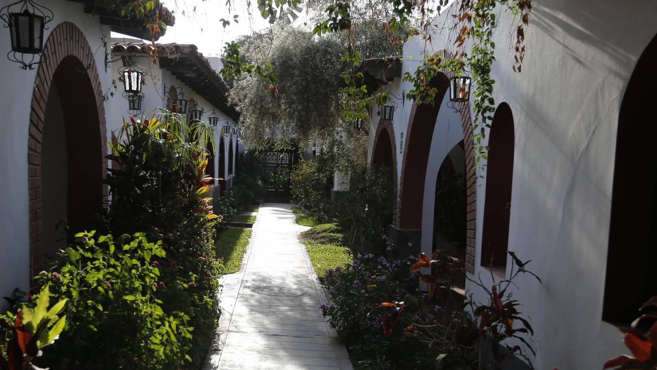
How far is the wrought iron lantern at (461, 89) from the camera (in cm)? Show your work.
Edges: (460, 75), (460, 104)
Actual size ≈ 27.6 cm
Apparent size = 104 - 75 = 29 px
Focal length ≈ 720 px
Distance = focal length × actual size / apparent size = 720 × 27.6 / 29 = 685.2 cm
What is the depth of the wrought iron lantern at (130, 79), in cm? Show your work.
Edges: (132, 66), (132, 93)
Actual size ≈ 25.8 cm
Apparent size = 93 - 66 = 27 px
Distance = focal length × actual size / apparent size = 720 × 25.8 / 27 = 688.0 cm
